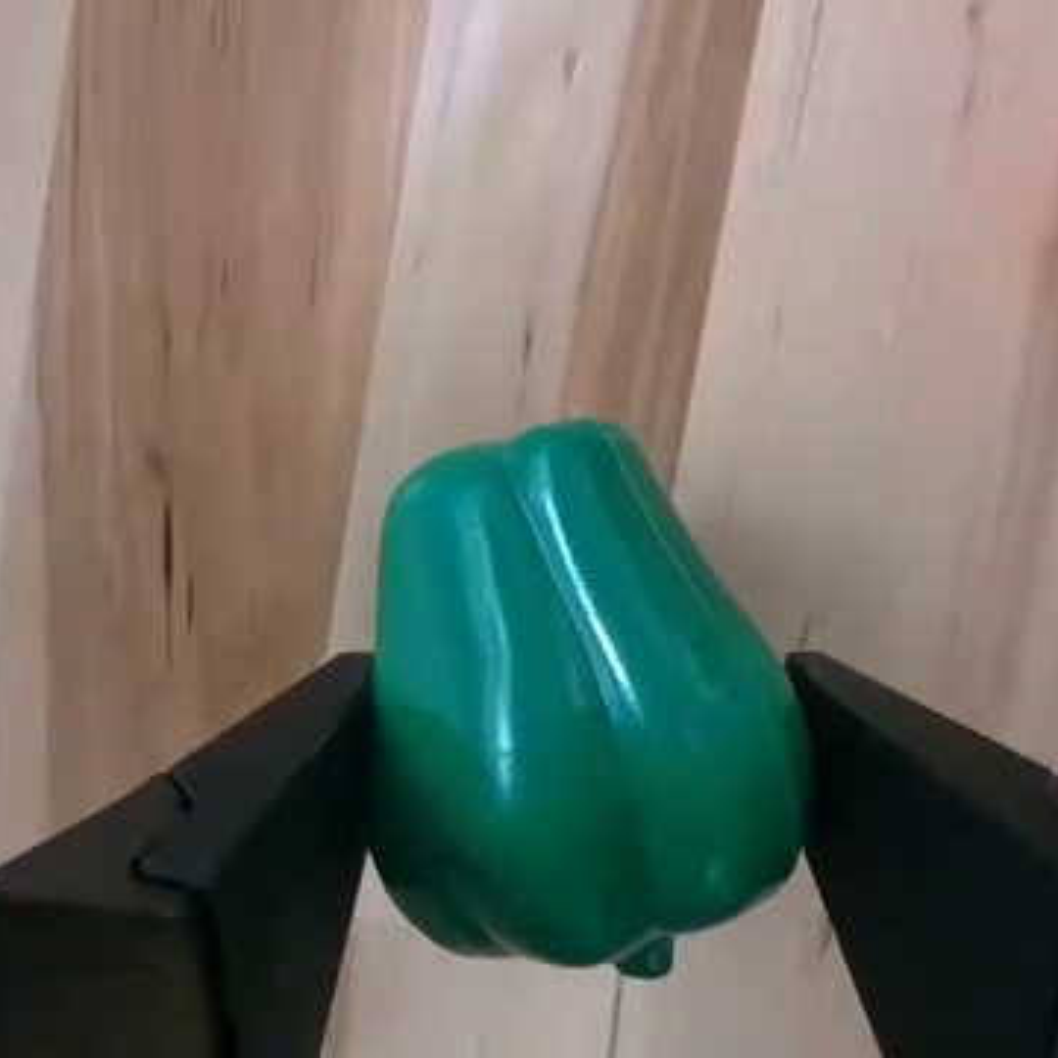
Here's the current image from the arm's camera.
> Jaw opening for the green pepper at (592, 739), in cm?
4.1 cm
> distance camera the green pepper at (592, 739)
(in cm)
8.6 cm
